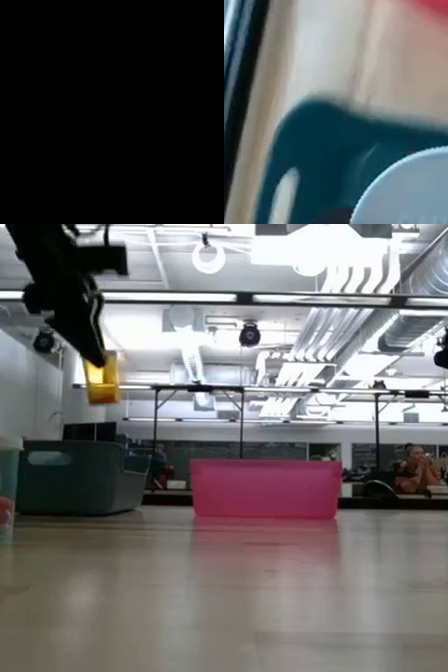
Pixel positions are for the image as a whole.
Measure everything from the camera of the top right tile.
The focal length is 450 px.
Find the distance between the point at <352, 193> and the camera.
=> 32.9 cm.
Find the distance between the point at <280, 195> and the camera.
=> 35.5 cm.
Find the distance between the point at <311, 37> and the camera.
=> 37.2 cm.
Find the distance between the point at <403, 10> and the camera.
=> 33.4 cm.
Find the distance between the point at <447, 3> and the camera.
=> 29.9 cm.
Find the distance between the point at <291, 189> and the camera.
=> 34.1 cm.
